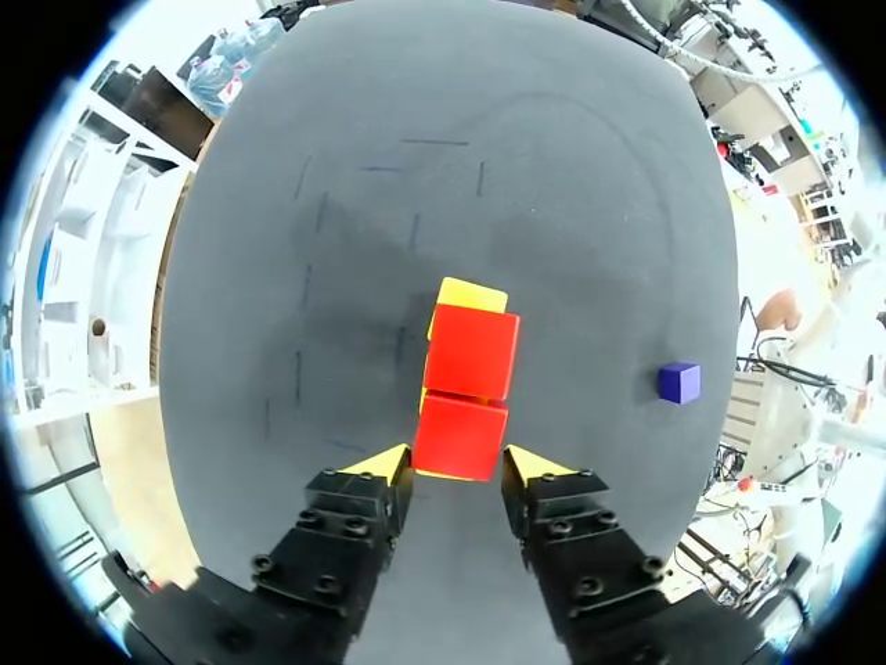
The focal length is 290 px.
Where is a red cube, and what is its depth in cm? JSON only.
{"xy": [472, 352], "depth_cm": 9.9}
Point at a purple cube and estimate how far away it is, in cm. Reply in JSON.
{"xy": [679, 377], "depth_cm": 19.7}
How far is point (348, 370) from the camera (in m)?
0.215
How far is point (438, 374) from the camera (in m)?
0.099
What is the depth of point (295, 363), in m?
0.213
